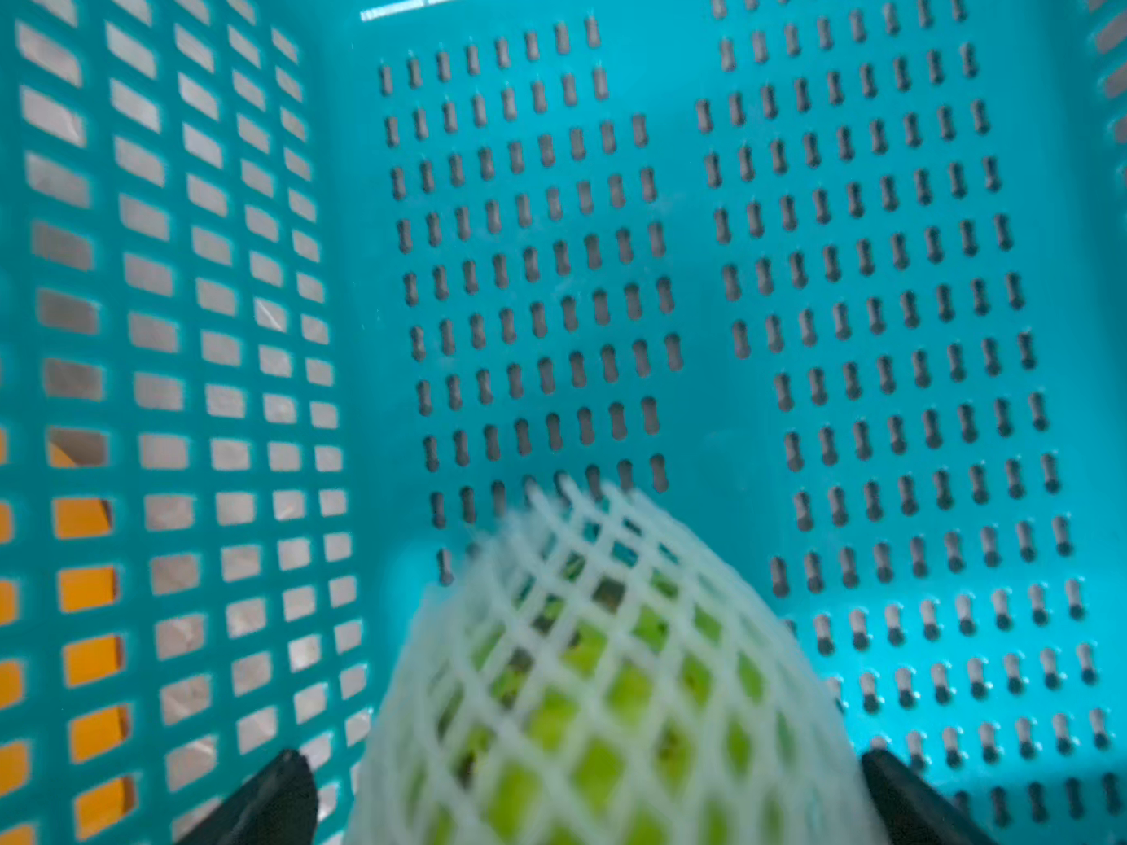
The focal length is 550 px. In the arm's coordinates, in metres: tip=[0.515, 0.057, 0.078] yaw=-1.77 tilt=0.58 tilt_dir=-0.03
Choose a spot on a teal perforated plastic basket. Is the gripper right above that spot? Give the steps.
Teal perforated plastic basket: pixel (861, 247)
Spot straight below the gripper: (592, 691)
Gap right in the image ≈ 0.074 m
Gap up in the image ≈ 0.114 m
Image right, in the arm's axes = (cos(yaw), sin(yaw)) = (cos(-1.77), sin(-1.77)) = (-0.198, -0.980)
Image up, in the arm's axes = (-sin(yaw), cos(yaw)) = (0.980, -0.198)
Move = gap right × image right + gap up × image up = 0.074 × (-0.198, -0.980) + 0.114 × (0.980, -0.198) = (0.097, -0.095) m
Goal = tip + move = (0.515, 0.057) + (0.097, -0.095) = (0.612, -0.038) m
Distance to move = √(0.097² + (-0.095)²) = 0.136 m
Lined up (within 0.02 m)? 0.136 ≥ 0.02, so no
